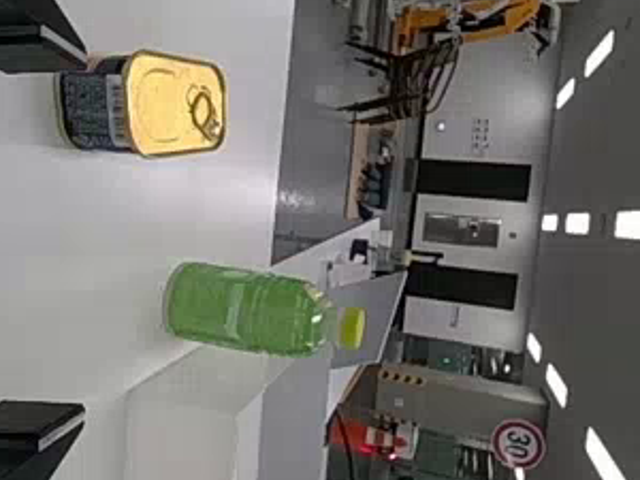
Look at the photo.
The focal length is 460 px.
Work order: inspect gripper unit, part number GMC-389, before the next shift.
Input: Work out how far the can at (176, 105) is from the camera's viewpoint. Measure in cm. Number only.
Output: 27
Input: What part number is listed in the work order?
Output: GMC-389
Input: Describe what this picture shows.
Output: A sideways view of a white table holding a green bottle and a rectangular tin, with gripper fingers at the edge and a large indoor workspace behind.
Input: Of the point at (536, 195) and the point at (107, 299), which is a longer way from the camera?
Output: point at (536, 195)
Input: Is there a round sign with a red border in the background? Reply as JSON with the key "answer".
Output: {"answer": "yes"}
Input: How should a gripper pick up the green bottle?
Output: Grip it gently around the middle of its body so the plastic doesn't get crushed.
Input: In this image, which is closer: the point at (596, 376) or the point at (129, 67)?
Output: point at (129, 67)
